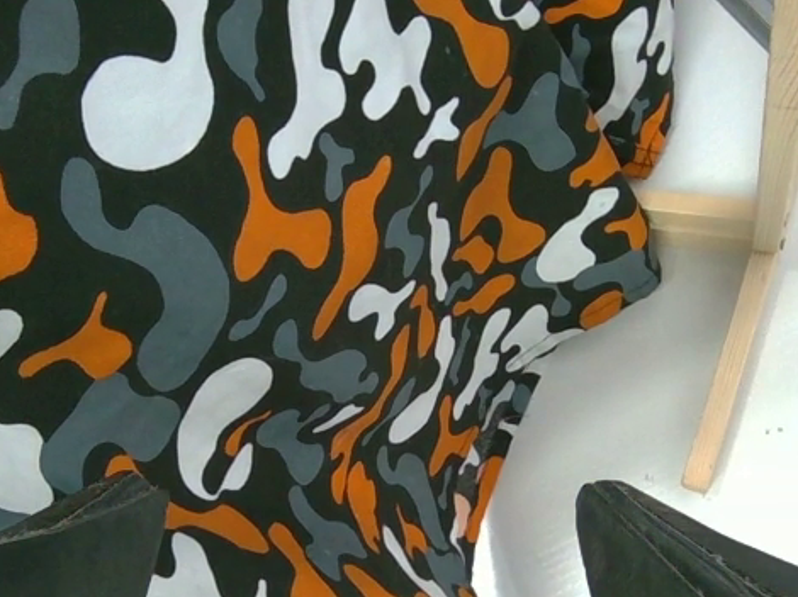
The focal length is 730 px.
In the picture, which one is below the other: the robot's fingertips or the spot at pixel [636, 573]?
the spot at pixel [636, 573]
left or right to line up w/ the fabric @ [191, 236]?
left
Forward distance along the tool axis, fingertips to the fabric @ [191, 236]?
74 millimeters
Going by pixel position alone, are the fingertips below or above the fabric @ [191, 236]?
below
